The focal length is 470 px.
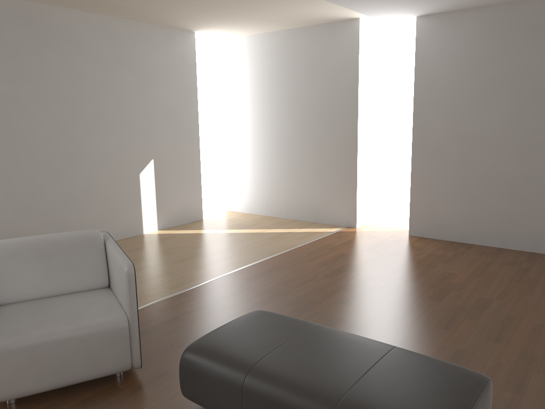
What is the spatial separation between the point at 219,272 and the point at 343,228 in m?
2.22

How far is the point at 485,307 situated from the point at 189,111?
448 centimetres

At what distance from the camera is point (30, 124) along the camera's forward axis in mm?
4761

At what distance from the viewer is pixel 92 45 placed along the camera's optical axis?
17.1 ft

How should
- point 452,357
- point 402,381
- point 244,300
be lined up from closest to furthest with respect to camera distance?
point 402,381, point 452,357, point 244,300

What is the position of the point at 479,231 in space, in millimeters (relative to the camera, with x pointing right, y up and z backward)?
(2287, -297, -5207)

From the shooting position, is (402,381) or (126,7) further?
(126,7)

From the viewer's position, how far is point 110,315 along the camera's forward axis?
254 cm

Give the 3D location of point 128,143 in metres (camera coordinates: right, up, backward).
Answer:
(-1.74, 0.74, -5.71)

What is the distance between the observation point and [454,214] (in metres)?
5.34

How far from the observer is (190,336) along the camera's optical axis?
10.2 feet

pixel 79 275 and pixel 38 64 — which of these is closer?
pixel 79 275

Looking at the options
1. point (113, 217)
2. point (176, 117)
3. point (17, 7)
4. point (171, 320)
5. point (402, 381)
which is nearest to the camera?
point (402, 381)

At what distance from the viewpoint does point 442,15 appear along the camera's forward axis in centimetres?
510

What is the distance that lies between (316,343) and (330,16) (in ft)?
14.5

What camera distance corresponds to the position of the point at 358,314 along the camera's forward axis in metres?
3.43

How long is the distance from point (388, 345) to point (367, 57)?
4515mm

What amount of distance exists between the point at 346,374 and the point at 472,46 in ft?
13.9

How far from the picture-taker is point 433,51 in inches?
205

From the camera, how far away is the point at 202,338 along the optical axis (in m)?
2.35

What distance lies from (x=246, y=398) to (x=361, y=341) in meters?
0.62

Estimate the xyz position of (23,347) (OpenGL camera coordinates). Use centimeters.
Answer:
(-121, -70, -230)

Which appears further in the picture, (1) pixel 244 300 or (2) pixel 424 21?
(2) pixel 424 21
